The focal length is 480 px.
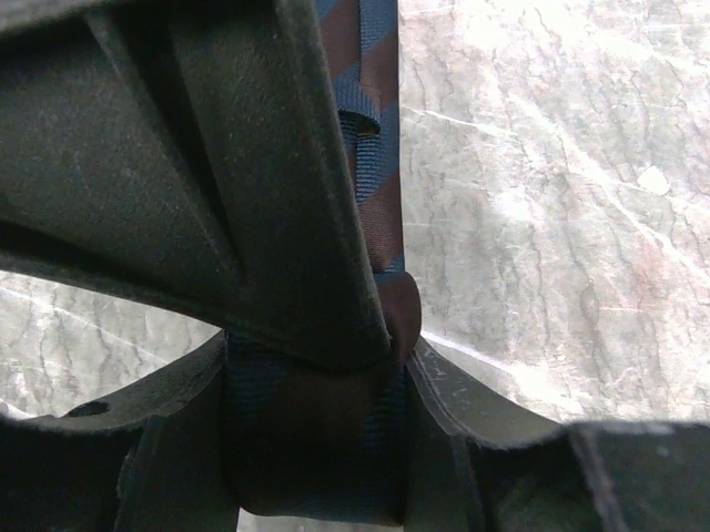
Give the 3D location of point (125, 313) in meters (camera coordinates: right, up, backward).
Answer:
(-0.078, -0.016, -0.161)

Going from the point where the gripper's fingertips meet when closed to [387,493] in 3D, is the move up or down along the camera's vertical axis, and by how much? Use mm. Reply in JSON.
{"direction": "down", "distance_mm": 34}

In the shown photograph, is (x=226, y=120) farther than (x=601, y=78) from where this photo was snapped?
No

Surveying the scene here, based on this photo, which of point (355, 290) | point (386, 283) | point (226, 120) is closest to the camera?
point (226, 120)

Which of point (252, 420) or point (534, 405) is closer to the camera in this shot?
point (252, 420)

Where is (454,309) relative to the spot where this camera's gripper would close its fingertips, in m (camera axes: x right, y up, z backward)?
(0.041, 0.004, -0.008)

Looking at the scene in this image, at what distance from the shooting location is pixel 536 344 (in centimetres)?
15.3

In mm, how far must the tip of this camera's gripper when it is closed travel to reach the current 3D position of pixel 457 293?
45

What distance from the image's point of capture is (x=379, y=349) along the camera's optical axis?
0.104 metres

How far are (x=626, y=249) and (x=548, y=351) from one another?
0.043 metres

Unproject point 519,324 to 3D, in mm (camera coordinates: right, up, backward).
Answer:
(53, -19, -155)

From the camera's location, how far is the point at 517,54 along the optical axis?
176 mm

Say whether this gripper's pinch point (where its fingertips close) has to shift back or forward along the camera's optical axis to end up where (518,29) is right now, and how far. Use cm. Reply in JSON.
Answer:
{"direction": "forward", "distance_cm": 3.0}

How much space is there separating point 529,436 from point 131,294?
67 millimetres

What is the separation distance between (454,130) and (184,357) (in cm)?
12.0

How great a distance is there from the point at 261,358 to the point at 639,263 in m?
0.127

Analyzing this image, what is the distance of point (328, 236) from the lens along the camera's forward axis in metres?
0.082

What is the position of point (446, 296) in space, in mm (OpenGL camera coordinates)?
(30, -10, -158)

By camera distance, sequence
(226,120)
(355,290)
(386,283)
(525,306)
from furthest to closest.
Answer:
(525,306), (386,283), (355,290), (226,120)

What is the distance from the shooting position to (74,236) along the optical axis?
76 mm

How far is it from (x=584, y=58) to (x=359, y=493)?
0.544 feet

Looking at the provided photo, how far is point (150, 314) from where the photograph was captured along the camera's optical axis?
0.160 m

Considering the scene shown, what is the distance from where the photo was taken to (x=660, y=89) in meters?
0.171

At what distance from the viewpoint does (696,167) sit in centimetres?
16.4

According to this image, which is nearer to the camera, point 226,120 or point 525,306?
point 226,120

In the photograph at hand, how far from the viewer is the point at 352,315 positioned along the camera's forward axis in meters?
0.095

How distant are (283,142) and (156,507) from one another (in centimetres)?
5.6
